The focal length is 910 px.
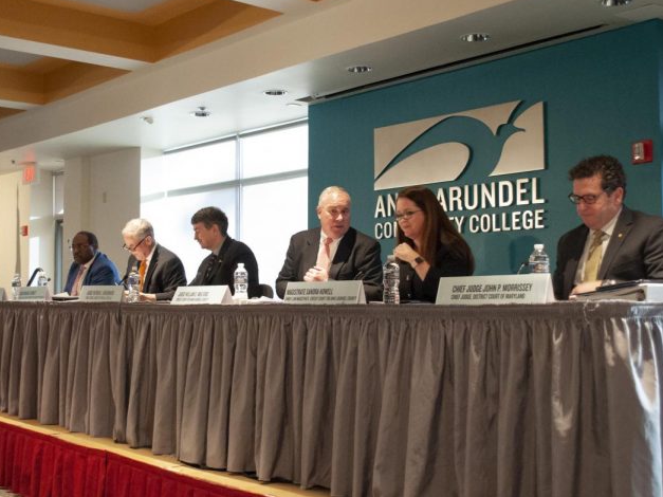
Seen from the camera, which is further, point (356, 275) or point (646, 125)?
point (646, 125)

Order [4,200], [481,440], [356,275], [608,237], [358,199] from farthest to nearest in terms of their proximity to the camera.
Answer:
[4,200]
[358,199]
[356,275]
[608,237]
[481,440]

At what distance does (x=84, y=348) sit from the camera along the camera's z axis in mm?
4019

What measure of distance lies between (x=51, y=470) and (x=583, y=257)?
2.43 meters

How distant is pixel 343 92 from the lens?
6540mm

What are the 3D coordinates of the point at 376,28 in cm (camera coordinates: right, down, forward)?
(26, -124, 514)

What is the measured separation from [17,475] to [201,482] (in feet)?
5.50

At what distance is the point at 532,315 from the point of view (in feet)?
7.62

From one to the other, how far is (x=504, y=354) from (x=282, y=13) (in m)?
3.75

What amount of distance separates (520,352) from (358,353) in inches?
21.8

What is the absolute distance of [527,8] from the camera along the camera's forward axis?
4.61 meters

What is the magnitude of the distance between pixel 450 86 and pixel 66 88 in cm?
375

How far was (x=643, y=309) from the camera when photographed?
2.19m

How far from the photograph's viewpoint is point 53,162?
960cm

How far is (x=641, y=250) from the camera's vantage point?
3012 millimetres

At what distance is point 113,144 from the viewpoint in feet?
28.0

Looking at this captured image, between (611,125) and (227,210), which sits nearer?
(611,125)

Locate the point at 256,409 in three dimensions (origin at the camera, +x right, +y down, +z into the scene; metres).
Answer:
(-0.25, 0.54, 3.04)

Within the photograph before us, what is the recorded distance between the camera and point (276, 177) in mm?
7862

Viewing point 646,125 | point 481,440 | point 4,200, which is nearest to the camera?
point 481,440

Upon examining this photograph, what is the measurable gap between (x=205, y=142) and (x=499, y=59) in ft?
12.5

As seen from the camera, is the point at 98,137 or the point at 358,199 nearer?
the point at 358,199

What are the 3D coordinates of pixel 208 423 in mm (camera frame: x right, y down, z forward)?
(-434, 619, 3217)
